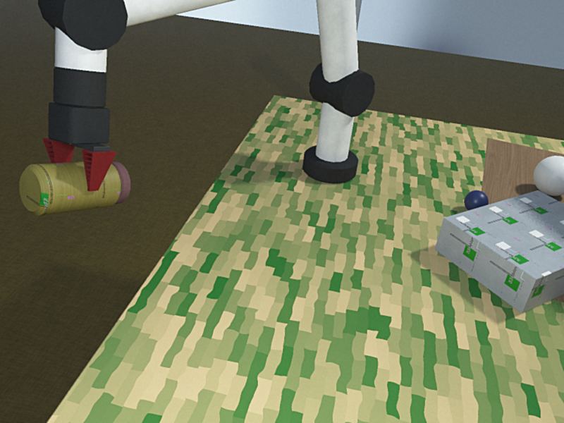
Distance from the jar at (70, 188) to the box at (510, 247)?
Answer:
58.3cm.
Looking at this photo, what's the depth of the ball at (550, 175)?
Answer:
97.6cm.
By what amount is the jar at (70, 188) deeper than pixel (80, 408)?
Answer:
13.7cm.
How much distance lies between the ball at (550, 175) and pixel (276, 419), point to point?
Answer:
71.5cm.
